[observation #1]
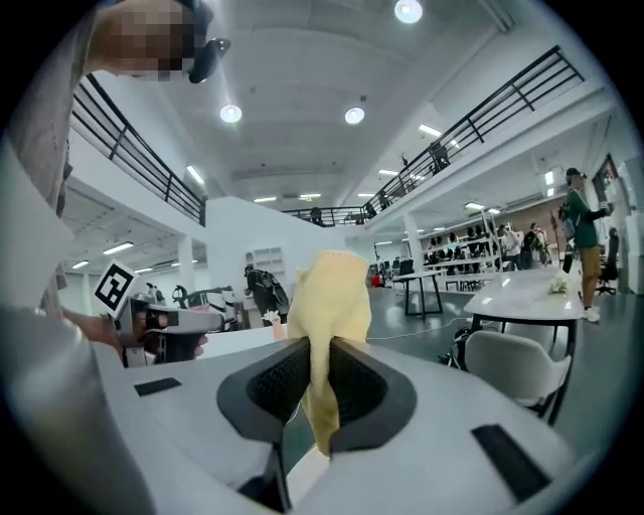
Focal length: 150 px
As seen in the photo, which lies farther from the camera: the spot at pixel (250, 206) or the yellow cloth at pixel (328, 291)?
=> the spot at pixel (250, 206)
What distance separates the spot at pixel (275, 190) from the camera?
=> 19.9 feet
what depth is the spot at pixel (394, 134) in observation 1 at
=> 12.3 feet
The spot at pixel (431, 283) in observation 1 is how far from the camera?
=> 12.6 feet
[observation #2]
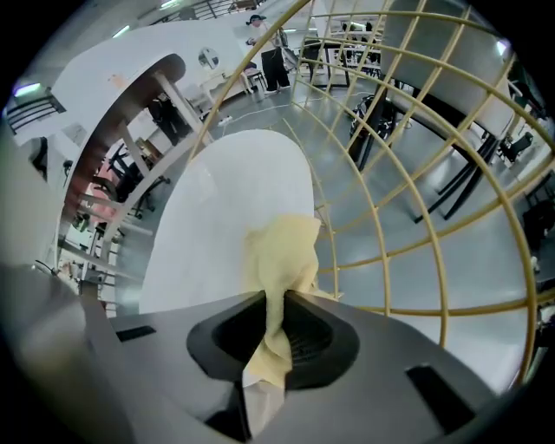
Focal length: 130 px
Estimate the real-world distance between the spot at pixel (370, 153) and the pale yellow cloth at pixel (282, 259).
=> 3.2 feet
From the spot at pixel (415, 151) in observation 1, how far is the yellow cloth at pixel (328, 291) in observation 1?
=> 19.5 feet
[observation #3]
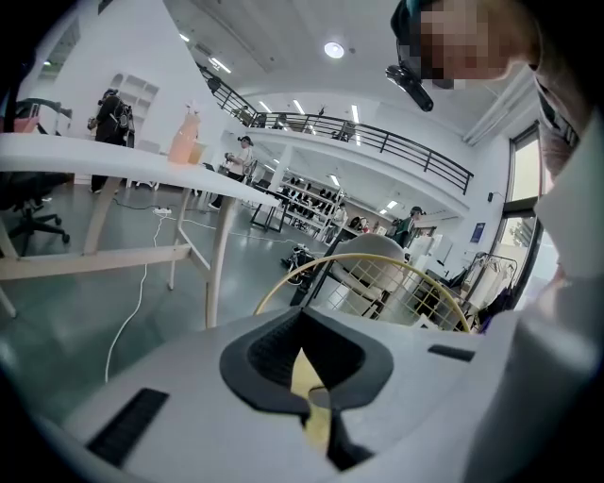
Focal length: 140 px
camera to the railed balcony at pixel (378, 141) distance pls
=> 10.6 feet
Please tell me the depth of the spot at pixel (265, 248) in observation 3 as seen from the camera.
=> 6.5 feet
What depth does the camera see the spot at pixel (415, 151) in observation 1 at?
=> 12.6 feet
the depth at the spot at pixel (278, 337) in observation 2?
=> 0.3 feet
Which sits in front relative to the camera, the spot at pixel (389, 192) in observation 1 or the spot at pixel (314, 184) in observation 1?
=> the spot at pixel (389, 192) in observation 1
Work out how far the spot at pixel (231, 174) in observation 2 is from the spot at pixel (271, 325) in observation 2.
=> 0.7 feet
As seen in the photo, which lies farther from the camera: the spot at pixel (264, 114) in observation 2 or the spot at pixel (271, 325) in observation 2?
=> the spot at pixel (264, 114) in observation 2
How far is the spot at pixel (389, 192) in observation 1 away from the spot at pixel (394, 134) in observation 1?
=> 6.5 feet
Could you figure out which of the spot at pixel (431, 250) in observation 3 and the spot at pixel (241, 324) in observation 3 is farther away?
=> the spot at pixel (431, 250) in observation 3
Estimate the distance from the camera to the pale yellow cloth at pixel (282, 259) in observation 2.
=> 0.3 feet
